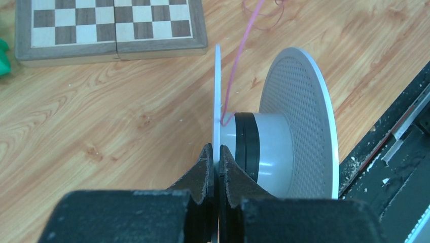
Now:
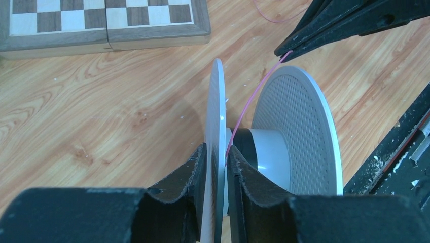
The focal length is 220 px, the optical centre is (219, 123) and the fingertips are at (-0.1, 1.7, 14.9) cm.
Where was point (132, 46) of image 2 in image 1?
[138, 56]
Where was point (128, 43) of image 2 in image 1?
[134, 54]
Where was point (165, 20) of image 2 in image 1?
[167, 34]
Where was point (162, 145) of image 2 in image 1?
[163, 144]
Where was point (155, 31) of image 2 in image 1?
[158, 43]
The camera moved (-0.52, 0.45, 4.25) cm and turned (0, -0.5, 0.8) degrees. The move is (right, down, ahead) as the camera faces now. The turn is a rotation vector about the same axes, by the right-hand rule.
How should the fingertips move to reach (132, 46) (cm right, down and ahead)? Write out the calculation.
Match in image 1: (138, 56)
Lens distortion: small, but the shift is too small to rely on once the turn is undone
Depth ≈ 31.7 cm
Right of the camera = (x - centre x) * depth / focal length = (132 - 219) * 31.7 / 220 = -12.5 cm
Down from the camera = (y - centre y) * depth / focal length = (46 - 123) * 31.7 / 220 = -11.1 cm
Offset = (right, down, depth) - fingertips = (-12.5, -11.1, 31.7) - (-0.1, 1.7, 14.9) = (-12.4, -12.8, 16.8) cm
Is that point where the fingertips would close? no
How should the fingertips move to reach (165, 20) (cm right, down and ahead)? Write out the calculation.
Match in image 1: (167, 34)
Lens distortion: small
Corrected for the turn = (167, 34) rotated by (0, 0.5, -0.8) degrees = (168, 35)
Disparity in y = 35 - 20 = 15 px
Pixels from centre = 35 - 123 = -88 px
Depth = (focal length * move down - pixels from centre * move ahead) / disparity = (220 * 0.45 - (-88) * 4.25) / 15 = (99 - (-374)) / 15 = 473 / 15 = 31.5 cm
Right of the camera ≈ -7.8 cm
Down from the camera ≈ -14.9 cm
Offset = (right, down, depth) - fingertips = (-7.8, -14.9, 31.5) - (-0.1, 1.7, 14.9) = (-7.7, -16.6, 16.6) cm
Is that point where the fingertips would close? no
